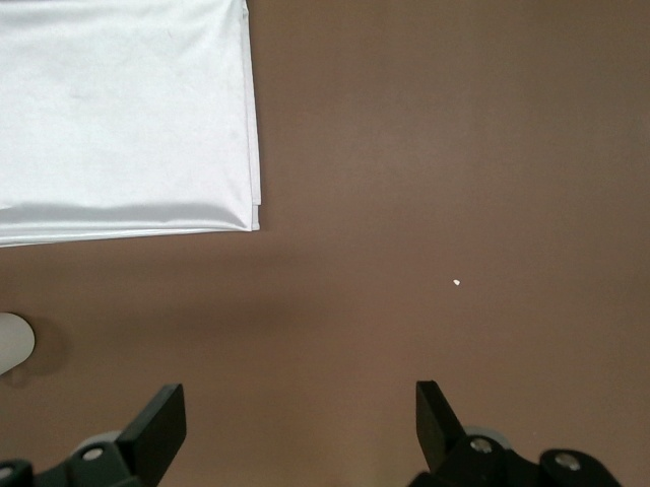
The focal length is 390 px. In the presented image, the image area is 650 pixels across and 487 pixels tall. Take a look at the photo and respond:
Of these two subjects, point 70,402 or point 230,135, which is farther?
point 70,402

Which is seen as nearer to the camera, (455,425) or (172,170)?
(455,425)

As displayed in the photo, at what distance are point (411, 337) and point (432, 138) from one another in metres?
0.31

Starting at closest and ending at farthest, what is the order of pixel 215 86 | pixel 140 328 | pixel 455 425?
pixel 455 425, pixel 215 86, pixel 140 328

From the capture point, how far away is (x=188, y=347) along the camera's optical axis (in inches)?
24.66

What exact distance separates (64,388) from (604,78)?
975 millimetres

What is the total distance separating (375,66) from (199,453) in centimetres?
67.7

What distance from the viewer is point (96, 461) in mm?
100

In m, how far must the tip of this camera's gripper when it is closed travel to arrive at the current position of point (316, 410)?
0.52

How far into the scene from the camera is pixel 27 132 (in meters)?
0.58

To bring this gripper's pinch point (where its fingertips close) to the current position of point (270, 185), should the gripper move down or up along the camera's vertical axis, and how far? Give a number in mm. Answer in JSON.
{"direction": "up", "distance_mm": 151}

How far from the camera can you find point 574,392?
25.46 inches

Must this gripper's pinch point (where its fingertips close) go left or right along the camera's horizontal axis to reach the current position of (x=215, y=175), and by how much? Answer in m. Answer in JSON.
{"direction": "left", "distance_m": 0.156}

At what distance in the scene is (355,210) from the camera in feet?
1.99

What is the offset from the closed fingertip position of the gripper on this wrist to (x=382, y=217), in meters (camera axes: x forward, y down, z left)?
(0.445, -0.102, -0.096)

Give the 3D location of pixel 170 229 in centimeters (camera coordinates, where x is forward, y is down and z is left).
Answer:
(59.6, -2.3, 23.9)

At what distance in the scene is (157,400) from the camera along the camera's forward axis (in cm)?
13.4

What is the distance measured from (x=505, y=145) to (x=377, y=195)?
0.21m

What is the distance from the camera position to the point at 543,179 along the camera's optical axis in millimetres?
605

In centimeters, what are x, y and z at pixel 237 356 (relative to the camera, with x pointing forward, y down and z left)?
(62.9, 17.9, 14.5)

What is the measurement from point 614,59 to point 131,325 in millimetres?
847

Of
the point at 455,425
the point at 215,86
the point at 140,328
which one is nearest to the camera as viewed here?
the point at 455,425

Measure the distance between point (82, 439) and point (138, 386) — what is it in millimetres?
134

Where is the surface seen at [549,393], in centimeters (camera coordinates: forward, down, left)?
(64.6, 24.6, -36.9)

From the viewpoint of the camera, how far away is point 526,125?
1.951 feet

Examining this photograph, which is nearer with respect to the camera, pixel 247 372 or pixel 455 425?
pixel 455 425

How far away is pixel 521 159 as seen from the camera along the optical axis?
0.60 m
